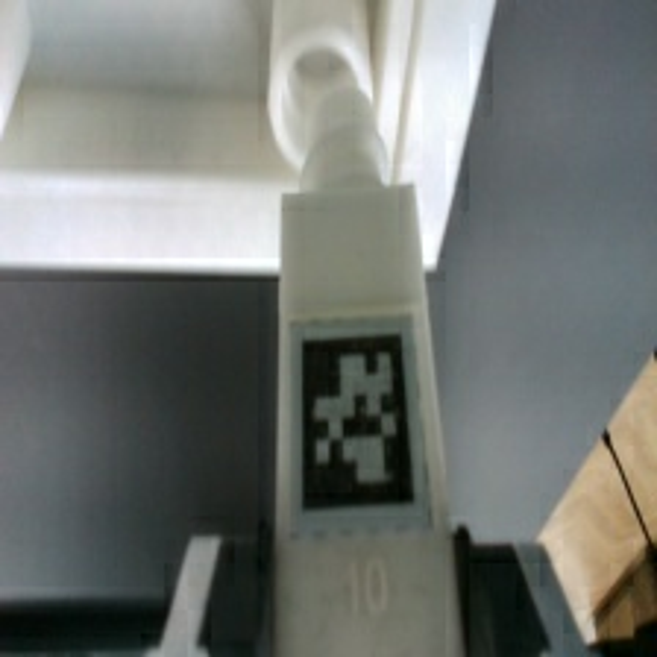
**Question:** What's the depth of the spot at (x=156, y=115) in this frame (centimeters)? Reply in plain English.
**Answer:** Along the camera's viewing axis, the spot at (x=156, y=115) is 16.8 centimeters out.

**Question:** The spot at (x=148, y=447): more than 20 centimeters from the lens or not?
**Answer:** Yes

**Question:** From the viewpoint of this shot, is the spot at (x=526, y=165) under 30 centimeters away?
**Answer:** Yes

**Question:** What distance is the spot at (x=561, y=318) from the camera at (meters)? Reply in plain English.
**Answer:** The spot at (x=561, y=318) has a depth from the camera of 0.253 meters.

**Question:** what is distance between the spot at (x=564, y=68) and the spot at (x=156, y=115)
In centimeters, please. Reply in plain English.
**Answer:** As the crow flies, the spot at (x=564, y=68) to the spot at (x=156, y=115) is 15.4 centimeters.

